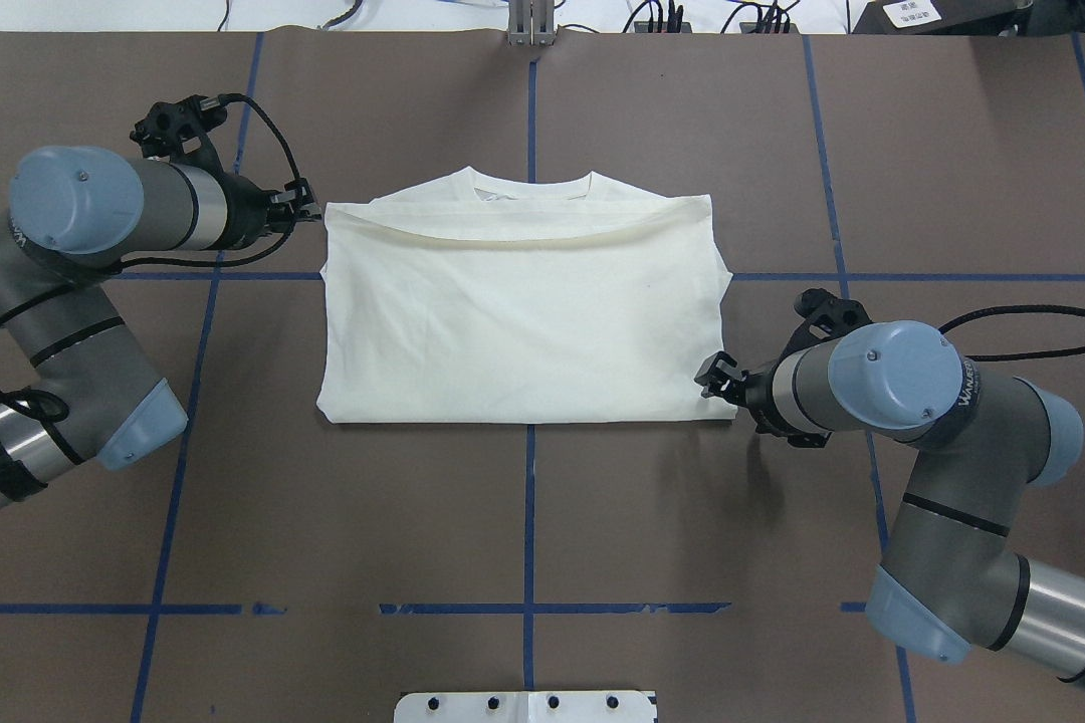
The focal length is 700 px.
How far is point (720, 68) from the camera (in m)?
1.025
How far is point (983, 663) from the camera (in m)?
0.744
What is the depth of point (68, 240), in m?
0.498
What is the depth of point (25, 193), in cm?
49.5
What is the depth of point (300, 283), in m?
0.894
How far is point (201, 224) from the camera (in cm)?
59.7
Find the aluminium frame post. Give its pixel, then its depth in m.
(530, 22), 0.991 m
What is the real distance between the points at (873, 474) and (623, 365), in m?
0.316
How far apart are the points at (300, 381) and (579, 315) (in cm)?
34.7
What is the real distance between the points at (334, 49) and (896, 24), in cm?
85.6
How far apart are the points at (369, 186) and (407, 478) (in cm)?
39.9
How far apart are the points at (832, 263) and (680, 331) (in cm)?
23.4
